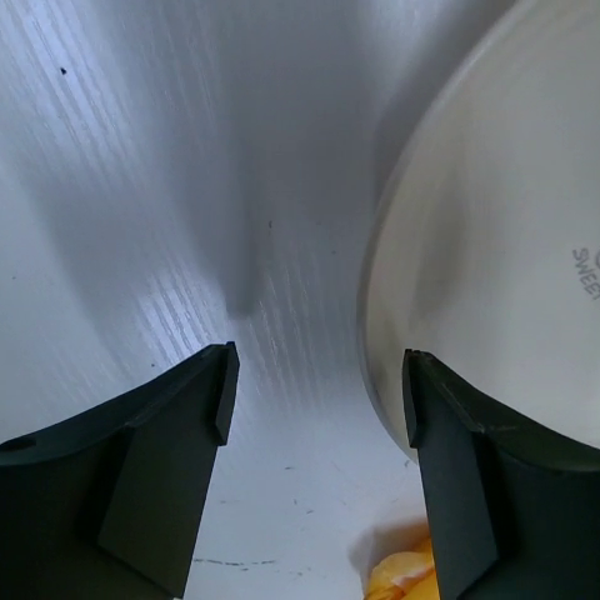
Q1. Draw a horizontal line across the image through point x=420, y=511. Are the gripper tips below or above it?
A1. above

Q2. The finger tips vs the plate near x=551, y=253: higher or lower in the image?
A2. lower

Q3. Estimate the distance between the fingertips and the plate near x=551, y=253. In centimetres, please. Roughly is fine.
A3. roughly 8 cm

